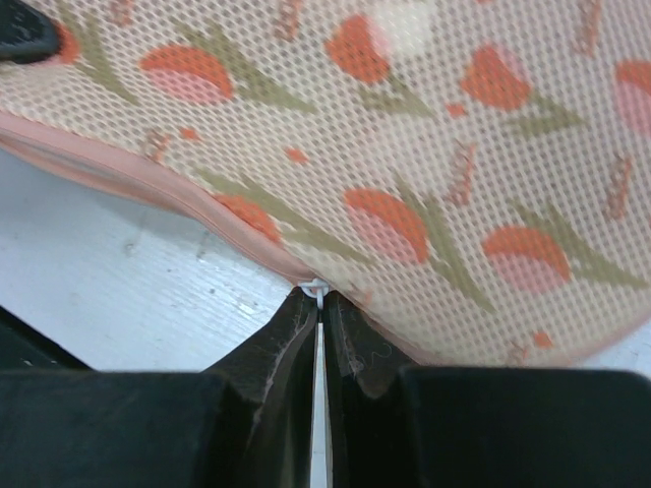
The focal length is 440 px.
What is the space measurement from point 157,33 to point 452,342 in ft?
0.454

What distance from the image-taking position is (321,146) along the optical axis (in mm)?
143

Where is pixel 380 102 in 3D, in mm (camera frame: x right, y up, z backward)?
(18, 46, -144)

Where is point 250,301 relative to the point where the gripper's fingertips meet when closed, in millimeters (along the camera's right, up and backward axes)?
(-32, -8, -50)

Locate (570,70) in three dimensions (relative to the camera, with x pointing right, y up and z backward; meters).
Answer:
(0.082, 0.058, -0.146)

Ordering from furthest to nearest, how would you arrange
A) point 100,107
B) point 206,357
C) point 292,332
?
1. point 206,357
2. point 100,107
3. point 292,332

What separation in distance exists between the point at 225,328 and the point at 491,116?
14.0cm

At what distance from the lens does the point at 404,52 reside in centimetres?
14.5

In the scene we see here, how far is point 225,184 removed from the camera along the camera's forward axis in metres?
0.138

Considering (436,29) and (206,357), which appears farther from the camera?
(206,357)

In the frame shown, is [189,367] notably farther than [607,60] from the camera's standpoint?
Yes

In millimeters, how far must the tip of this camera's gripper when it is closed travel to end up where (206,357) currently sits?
80

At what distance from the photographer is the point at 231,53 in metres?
0.144

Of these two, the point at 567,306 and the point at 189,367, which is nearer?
the point at 567,306

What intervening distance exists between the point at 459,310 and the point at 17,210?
0.712 feet

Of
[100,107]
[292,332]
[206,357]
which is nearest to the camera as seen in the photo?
[292,332]

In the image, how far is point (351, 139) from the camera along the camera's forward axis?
5.63 inches

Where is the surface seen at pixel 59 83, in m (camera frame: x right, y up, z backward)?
(-0.086, 0.052, -0.141)

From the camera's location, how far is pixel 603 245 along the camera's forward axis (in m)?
0.144

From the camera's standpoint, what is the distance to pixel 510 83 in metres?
0.145

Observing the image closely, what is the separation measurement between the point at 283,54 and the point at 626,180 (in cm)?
12.2

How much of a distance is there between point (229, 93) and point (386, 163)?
0.056m

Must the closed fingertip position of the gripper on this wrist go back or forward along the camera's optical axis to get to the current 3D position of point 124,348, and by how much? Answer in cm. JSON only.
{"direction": "forward", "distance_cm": 5.8}

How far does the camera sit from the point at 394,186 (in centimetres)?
14.1

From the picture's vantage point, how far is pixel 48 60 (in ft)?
0.476

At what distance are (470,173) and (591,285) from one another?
5.5cm

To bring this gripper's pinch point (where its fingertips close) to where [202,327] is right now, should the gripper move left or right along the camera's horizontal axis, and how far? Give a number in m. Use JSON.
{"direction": "left", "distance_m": 0.054}
